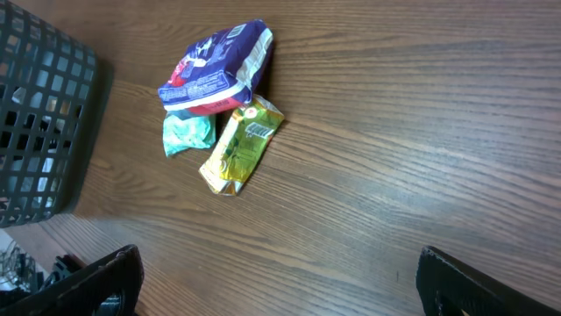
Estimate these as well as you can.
(1) Give me the range from the camera to the surface at (271, 66).
Solution: 41.1 cm
(2) how far away is the surface at (369, 219) from the camera in this shot
Solution: 32.1 cm
(3) Say whether the surface at (259, 291) sits closer to the lens than the surface at (380, 264) does.
Solution: no
(4) What depth would a depth sensor at the camera report for the surface at (415, 270)?
Solution: 29.3 cm
(5) Determine whether the surface at (344, 106) is positioned farther from the camera than the surface at (138, 100).
Solution: no
